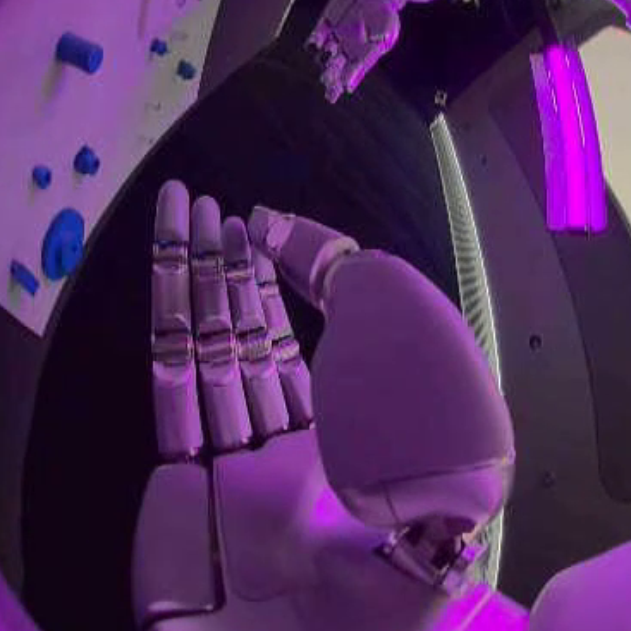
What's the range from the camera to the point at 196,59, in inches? 9.4 inches
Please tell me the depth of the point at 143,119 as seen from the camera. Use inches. 7.9 inches
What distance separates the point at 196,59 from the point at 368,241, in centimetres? 78.6 centimetres
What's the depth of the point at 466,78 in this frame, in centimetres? 162.1 centimetres
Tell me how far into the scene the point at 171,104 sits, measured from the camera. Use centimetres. 24.5 centimetres
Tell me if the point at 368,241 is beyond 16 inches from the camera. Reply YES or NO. YES
